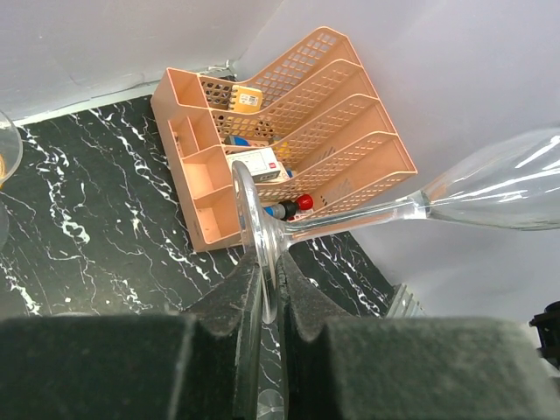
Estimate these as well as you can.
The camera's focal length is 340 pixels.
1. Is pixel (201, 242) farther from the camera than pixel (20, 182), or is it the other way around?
I think pixel (201, 242).
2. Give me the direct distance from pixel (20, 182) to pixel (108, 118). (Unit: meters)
It's about 0.189 m.
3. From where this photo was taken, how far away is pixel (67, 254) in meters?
0.467 m or so.
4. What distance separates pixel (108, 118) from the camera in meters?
I'd say 0.599 m.
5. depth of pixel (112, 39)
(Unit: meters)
Its depth is about 0.535 m.
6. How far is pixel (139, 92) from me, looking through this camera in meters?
Its depth is about 0.667 m.
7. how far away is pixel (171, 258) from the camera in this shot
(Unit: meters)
Around 0.557 m.
